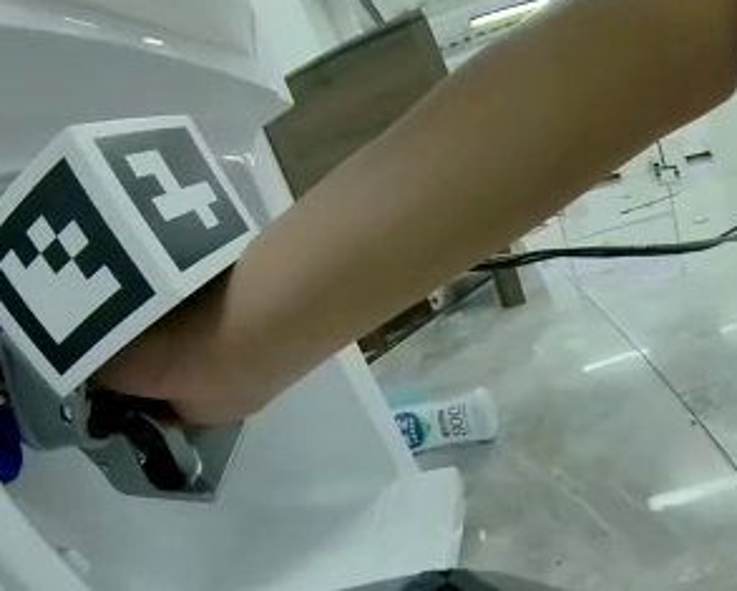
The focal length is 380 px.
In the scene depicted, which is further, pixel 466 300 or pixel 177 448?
pixel 466 300

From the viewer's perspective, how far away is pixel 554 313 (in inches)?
30.24

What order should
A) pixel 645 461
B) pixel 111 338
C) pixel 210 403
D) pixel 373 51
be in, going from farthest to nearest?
pixel 373 51
pixel 645 461
pixel 210 403
pixel 111 338

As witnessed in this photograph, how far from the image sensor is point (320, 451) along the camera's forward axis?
30.8 centimetres

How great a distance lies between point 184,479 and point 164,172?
13.4 cm

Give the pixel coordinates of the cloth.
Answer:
[1,446]

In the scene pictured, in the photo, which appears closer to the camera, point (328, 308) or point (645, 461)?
point (328, 308)

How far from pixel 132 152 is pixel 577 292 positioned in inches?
35.83

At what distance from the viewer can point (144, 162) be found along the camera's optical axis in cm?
12.0

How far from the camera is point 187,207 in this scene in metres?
0.130

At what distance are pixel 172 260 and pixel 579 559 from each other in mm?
317

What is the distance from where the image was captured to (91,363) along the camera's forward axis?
0.367ft

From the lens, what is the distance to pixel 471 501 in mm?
334

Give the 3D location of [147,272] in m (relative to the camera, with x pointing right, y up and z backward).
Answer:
(-0.065, 0.009, -0.109)

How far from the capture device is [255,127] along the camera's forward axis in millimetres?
284

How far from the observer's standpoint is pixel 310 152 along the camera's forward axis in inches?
39.39

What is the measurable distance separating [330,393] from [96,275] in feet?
0.721

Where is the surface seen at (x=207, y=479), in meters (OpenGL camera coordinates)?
(-0.083, -0.087, -0.170)
